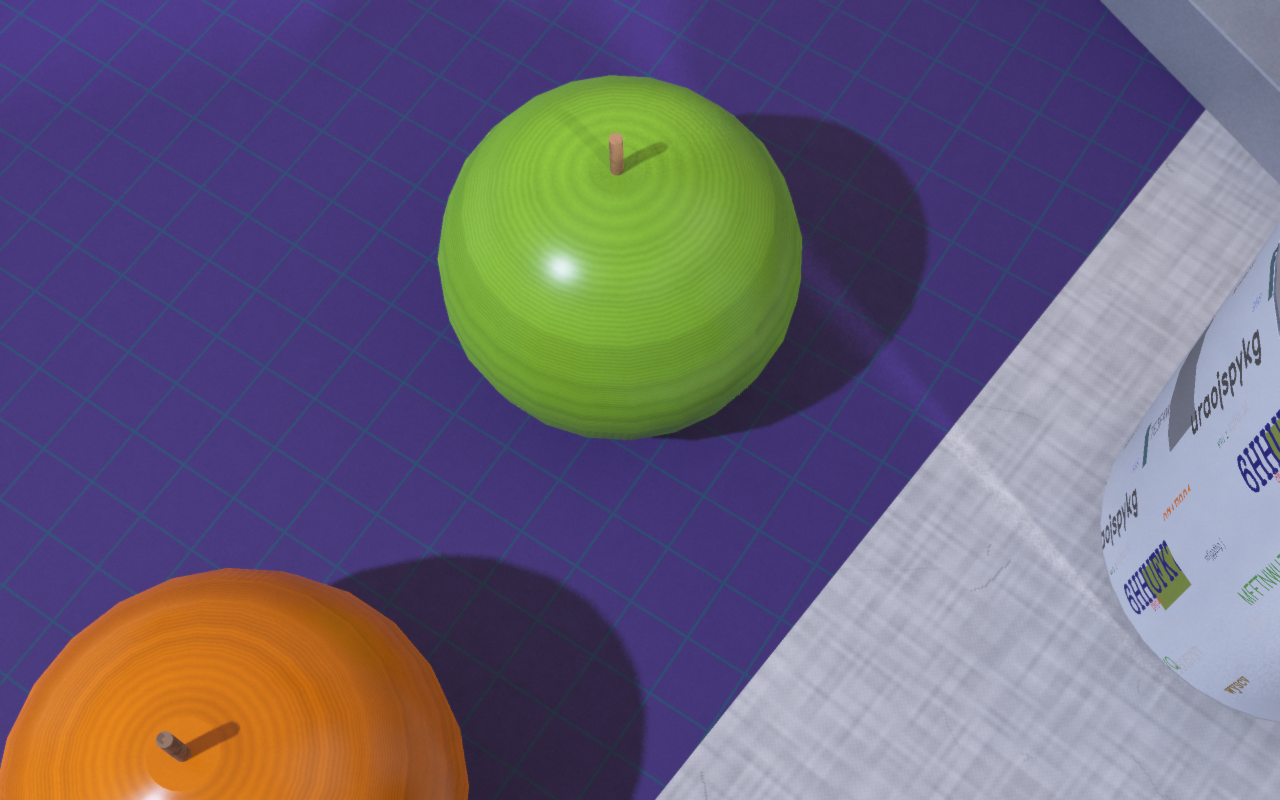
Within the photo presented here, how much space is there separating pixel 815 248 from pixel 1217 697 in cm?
12.7

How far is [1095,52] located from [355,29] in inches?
6.97

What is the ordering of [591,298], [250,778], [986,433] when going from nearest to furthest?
[250,778] → [591,298] → [986,433]

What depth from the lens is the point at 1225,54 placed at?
1.174 ft

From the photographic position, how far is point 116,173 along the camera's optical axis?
37.0 cm

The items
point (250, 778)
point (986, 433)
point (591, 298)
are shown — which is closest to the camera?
point (250, 778)

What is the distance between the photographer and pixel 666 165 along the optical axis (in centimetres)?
29.3

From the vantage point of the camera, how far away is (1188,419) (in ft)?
0.90

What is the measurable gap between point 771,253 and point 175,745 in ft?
0.45

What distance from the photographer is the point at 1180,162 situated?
0.37 metres

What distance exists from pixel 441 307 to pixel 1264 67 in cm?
18.8

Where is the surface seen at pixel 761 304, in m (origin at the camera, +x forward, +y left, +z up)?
(0.300, -0.023, 0.018)

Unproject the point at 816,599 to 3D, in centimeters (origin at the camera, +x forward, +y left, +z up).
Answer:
(32.7, -3.6, -4.1)

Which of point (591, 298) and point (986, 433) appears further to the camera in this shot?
point (986, 433)

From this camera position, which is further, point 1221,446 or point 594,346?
point 594,346

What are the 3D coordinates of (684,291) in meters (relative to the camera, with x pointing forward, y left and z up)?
(0.290, -0.008, 0.020)

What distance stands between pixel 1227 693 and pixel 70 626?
229 millimetres

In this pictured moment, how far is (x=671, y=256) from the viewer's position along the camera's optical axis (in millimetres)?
289

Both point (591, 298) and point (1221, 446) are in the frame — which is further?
point (591, 298)

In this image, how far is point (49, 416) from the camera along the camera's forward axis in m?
0.35

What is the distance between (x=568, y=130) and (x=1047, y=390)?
12.2cm

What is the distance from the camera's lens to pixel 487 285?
29.6 cm

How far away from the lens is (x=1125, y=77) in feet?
1.24
